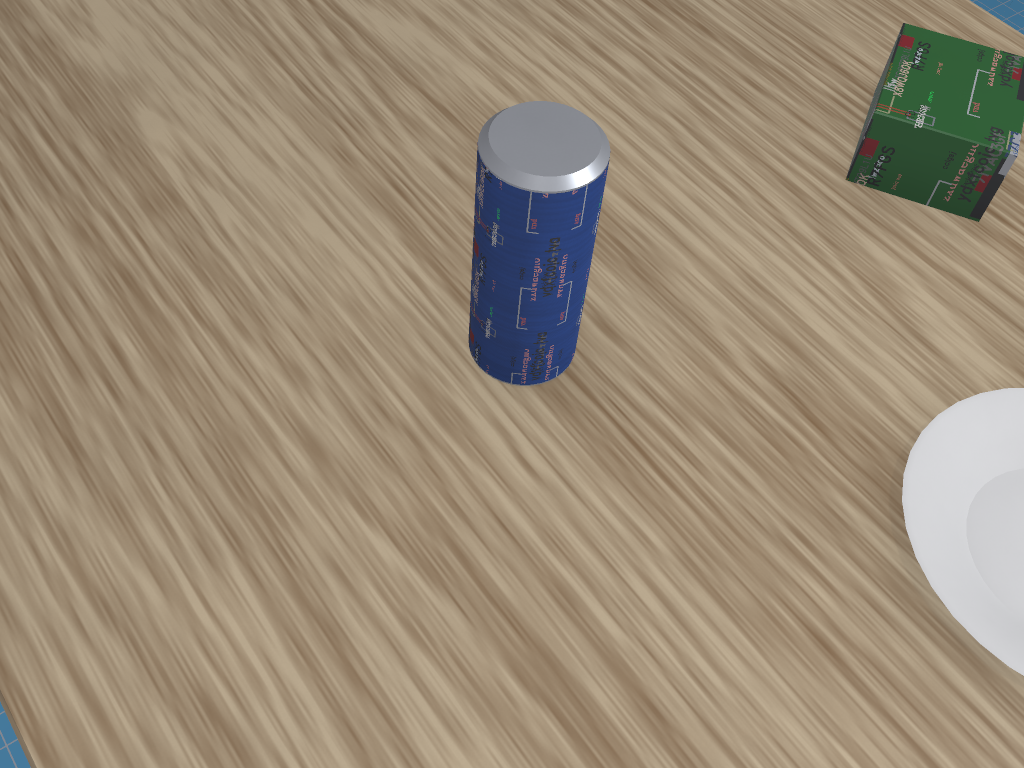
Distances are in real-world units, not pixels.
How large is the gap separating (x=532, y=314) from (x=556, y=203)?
0.067 metres

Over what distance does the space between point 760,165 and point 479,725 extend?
0.369 metres

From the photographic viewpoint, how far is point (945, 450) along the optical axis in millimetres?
482

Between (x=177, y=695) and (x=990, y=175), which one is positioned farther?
(x=990, y=175)

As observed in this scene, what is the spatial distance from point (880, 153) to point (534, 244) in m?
0.267

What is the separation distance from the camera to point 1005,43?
2.307 ft

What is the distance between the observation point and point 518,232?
1.382ft

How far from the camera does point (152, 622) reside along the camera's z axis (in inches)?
16.73

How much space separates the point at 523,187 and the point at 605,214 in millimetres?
187

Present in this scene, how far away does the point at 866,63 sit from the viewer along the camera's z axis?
2.231ft

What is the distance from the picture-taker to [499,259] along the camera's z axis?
43.9 cm

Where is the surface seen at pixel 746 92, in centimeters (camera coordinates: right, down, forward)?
(14.7, -18.2, 65.4)

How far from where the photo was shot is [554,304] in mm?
458

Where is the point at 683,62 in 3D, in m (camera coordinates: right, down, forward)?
(0.110, -0.205, 0.669)

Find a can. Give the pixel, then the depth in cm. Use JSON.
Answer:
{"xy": [533, 238], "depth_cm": 42.2}

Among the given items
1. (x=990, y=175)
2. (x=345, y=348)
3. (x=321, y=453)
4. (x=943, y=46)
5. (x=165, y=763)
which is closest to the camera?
(x=165, y=763)

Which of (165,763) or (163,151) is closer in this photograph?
(165,763)

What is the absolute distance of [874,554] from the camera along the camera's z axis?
465 millimetres
